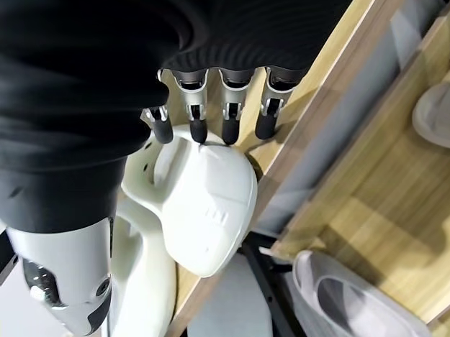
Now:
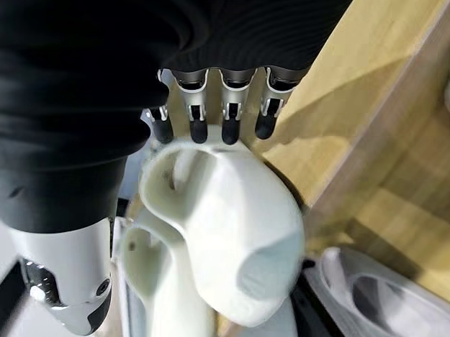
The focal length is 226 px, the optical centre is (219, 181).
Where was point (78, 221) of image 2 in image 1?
on the gripper
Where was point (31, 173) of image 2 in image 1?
on the gripper
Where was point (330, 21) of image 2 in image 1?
on the gripper
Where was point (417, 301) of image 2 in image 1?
[376, 304]
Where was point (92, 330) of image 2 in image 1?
on the gripper
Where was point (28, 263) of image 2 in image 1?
on the gripper
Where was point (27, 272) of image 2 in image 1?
on the gripper
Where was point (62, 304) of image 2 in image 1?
on the gripper
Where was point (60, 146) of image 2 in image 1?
on the gripper
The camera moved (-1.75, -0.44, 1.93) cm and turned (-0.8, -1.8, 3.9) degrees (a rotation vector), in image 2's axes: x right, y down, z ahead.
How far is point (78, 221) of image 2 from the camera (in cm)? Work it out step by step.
Match in image 1: it moves with the camera, so can't triangulate
Depth by eye ≈ 6.5 cm
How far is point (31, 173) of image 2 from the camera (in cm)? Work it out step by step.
Match in image 1: it moves with the camera, so can't triangulate
Depth by eye ≈ 5.3 cm
